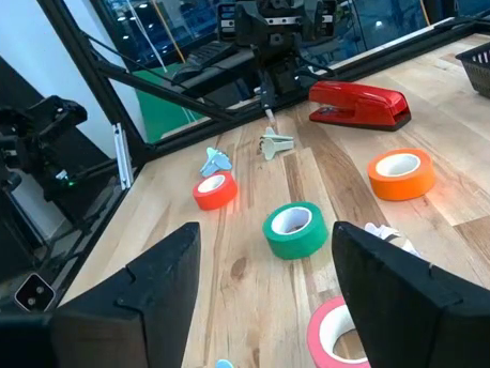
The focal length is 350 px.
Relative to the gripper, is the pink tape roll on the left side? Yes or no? No
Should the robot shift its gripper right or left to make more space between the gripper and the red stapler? Left
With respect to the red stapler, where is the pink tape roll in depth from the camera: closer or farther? Closer
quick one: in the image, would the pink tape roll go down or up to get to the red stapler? Up
